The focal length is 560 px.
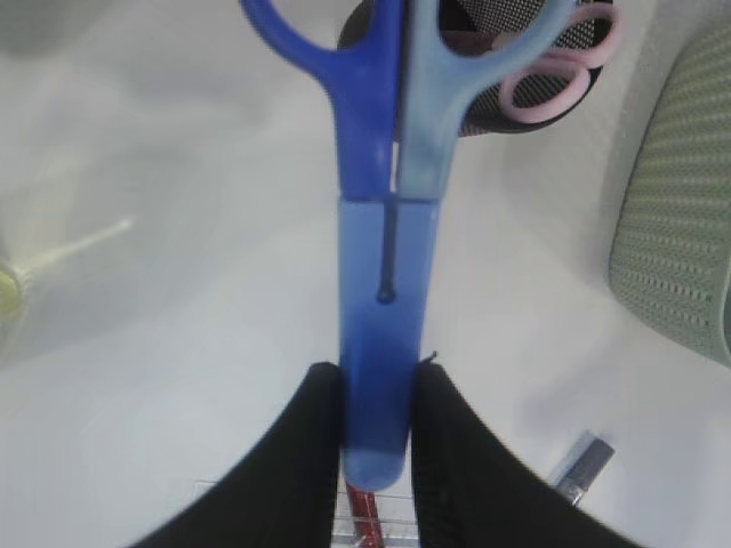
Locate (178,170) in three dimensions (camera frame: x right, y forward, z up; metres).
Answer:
(-0.090, 0.271, 0.041)

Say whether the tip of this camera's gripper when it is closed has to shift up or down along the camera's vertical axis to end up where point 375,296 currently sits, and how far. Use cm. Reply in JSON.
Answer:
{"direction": "up", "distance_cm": 2.4}

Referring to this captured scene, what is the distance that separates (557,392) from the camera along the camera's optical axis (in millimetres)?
353

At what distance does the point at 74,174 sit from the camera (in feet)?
0.85

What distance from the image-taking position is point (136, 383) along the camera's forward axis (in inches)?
10.99

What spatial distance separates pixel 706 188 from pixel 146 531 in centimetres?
33.0

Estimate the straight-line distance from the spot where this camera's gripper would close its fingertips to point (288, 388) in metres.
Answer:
0.19

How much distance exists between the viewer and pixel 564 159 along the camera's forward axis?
1.090ft

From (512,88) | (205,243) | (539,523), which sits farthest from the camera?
(205,243)

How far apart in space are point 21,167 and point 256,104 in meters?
0.11

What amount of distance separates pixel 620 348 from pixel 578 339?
0.109 feet

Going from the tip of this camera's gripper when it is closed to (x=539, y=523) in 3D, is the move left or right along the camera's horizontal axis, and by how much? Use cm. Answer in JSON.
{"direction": "right", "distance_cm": 1.8}

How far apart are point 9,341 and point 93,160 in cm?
9.2

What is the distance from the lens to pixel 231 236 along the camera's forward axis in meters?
0.28

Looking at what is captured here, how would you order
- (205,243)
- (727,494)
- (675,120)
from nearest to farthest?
(205,243), (675,120), (727,494)

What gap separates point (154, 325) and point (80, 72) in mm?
121

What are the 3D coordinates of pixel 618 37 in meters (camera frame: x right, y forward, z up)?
(0.088, 0.199, 0.077)

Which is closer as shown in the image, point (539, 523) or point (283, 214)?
point (539, 523)

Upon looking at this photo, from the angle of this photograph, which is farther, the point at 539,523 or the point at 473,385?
the point at 473,385

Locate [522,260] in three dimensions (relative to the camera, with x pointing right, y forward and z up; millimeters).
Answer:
(93, 334, -3)

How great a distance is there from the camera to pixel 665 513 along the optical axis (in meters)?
0.39

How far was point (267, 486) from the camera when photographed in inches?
2.93

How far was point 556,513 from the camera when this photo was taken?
68 millimetres

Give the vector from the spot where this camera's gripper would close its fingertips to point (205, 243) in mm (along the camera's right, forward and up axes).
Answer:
(-82, 159, 38)

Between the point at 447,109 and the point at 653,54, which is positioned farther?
the point at 653,54

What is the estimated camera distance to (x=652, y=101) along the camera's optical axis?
0.34 m

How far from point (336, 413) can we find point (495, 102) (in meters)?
0.15
